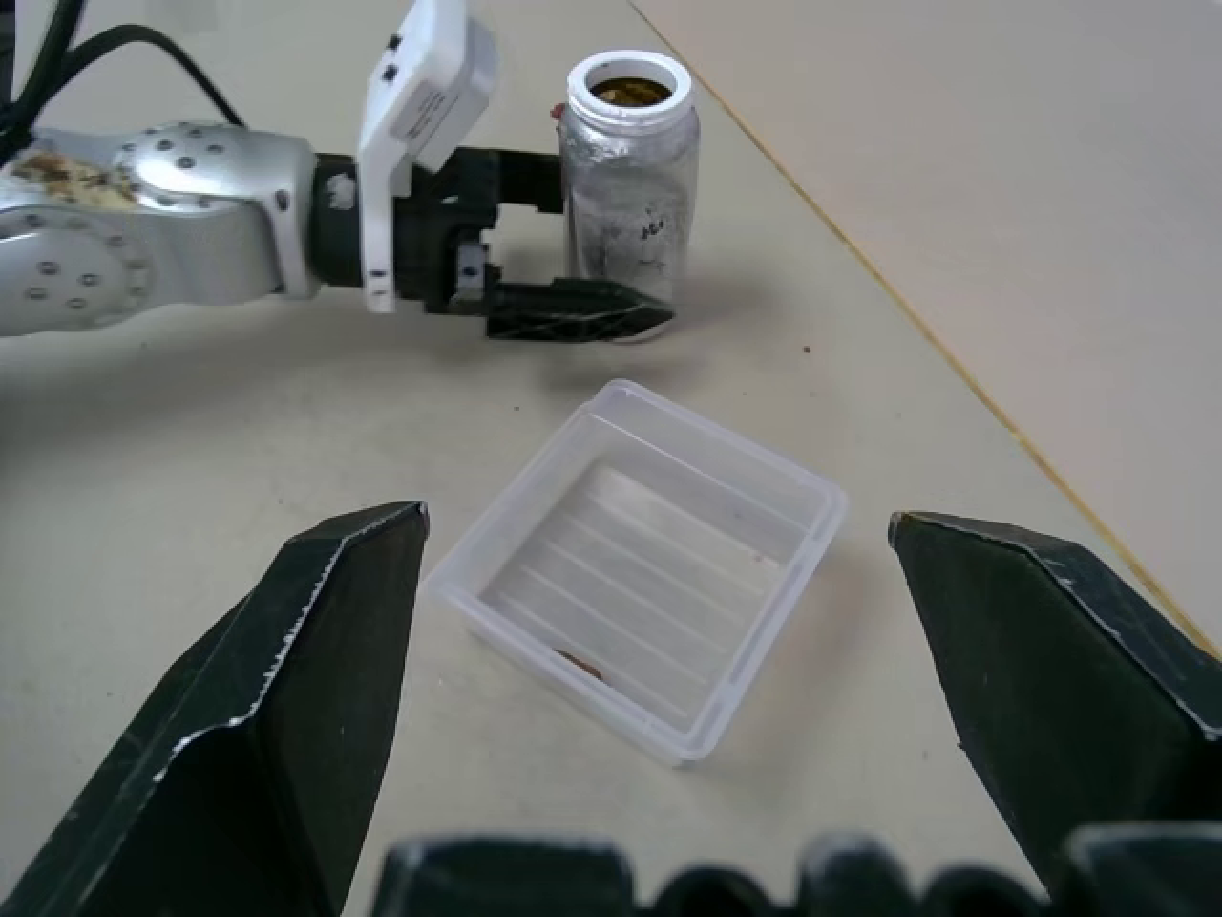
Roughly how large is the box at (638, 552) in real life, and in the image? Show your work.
True span ≈ 11.0 cm
Opposite edges: (520, 476), (773, 640)
Apparent span = √((773 - 520)² + (640 - 476)²) = 302 px
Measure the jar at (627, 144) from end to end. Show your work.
True span ≈ 9.3 cm
Opposite edges: (627, 50), (627, 285)
Apparent span = 285 - 50 = 235 px
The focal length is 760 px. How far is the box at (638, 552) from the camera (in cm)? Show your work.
Distance = focal length · true span / apparent span = 760 · 11.0 / 302 = 27.7 cm
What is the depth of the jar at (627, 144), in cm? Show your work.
Distance = focal length · true span / apparent span = 760 · 9.3 / 235 = 30.1 cm
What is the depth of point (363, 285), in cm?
30.3
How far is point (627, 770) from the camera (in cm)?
24.0
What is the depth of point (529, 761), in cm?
24.1
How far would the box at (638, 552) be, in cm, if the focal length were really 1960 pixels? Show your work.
Distance = focal length · true span / apparent span = 1960 · 11.0 / 302 = 71.4 cm
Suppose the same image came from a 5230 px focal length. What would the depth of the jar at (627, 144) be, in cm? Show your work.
Distance = focal length · true span / apparent span = 5230 · 9.3 / 235 = 207.0 cm
